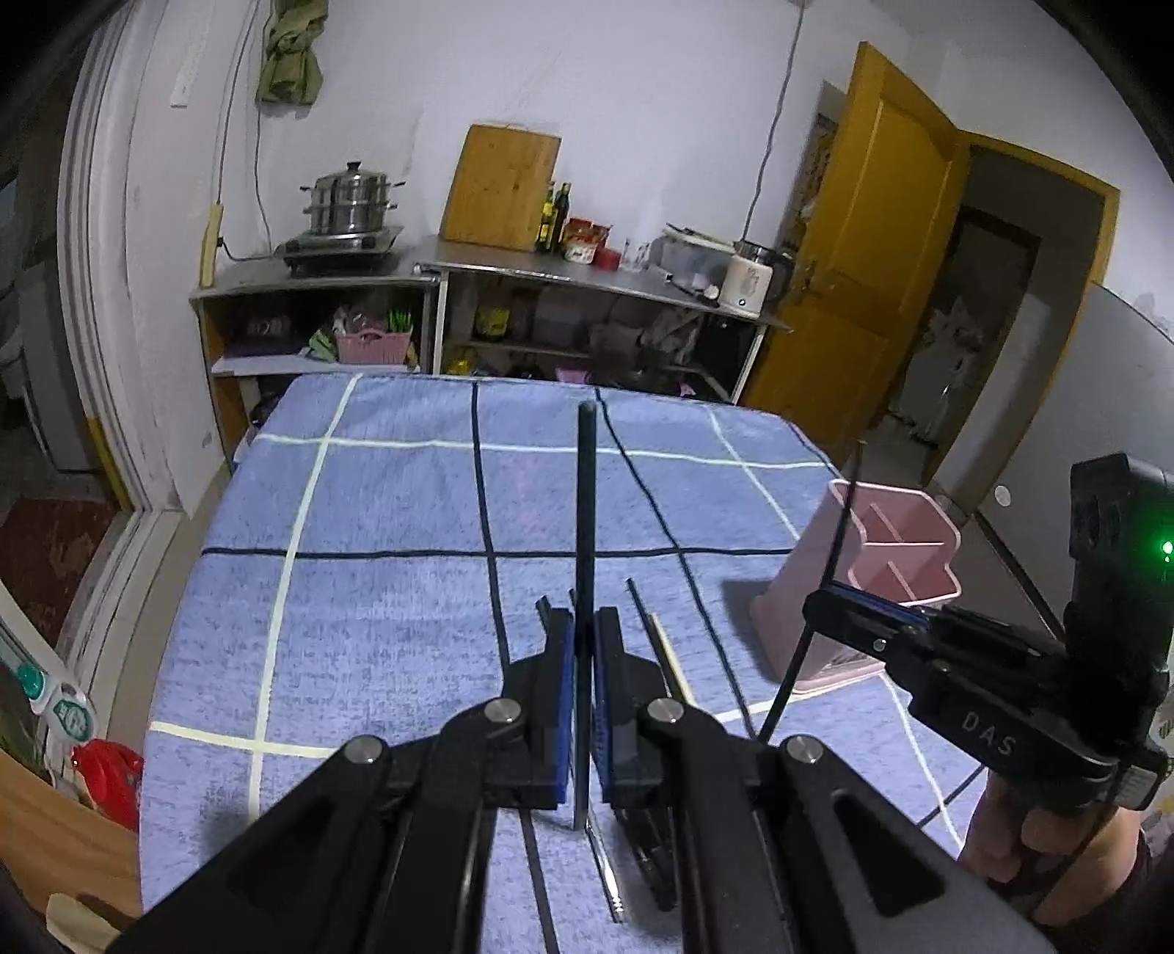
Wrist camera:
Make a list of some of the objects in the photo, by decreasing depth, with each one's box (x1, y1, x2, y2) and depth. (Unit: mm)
dark glass bottle: [535, 182, 555, 253]; 1357 mm
dark glass bottle: [551, 182, 571, 254]; 1285 mm
wooden cutting board: [440, 124, 561, 251]; 1189 mm
pink plastic basket: [336, 329, 411, 365]; 1077 mm

